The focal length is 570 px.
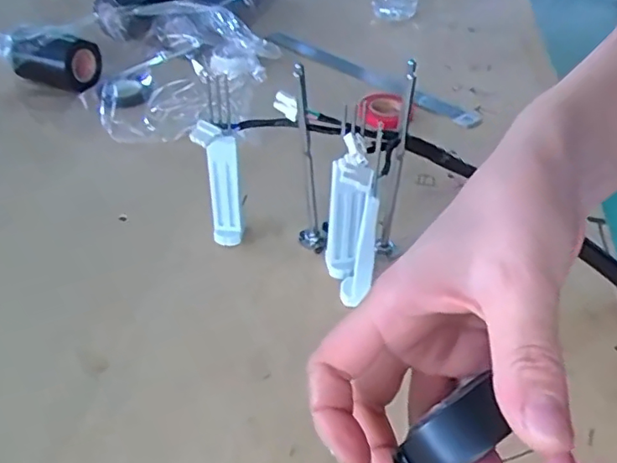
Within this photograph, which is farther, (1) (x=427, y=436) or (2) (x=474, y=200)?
(2) (x=474, y=200)

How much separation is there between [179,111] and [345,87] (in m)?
0.25

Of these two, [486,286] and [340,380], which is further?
[340,380]

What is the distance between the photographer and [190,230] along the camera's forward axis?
481mm

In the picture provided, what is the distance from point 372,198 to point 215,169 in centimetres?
13.2

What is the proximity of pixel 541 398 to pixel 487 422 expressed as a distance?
20 millimetres

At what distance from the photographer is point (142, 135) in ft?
1.91

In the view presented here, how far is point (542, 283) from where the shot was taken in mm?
200

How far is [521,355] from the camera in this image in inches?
7.42

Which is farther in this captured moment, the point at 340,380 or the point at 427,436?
the point at 340,380

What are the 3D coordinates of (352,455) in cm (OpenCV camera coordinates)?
(1.6, 8.3, 21.2)

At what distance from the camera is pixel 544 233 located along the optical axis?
209 mm

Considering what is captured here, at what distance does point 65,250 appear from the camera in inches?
18.22

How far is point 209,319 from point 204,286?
0.126ft

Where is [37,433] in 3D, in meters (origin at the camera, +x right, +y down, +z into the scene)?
(-0.161, 0.120, 0.330)

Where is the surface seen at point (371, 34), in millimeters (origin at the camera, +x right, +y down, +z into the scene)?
(88, -275, 805)

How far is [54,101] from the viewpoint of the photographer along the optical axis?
2.136 ft

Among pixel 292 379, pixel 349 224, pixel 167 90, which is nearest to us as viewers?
pixel 292 379

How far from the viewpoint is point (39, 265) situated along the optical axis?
0.45m

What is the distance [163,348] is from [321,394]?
0.19 metres

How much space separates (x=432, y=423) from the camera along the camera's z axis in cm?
19.5

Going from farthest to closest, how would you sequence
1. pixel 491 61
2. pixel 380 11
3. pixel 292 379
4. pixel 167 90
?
pixel 380 11, pixel 491 61, pixel 167 90, pixel 292 379

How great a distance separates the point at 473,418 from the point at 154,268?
32.3cm
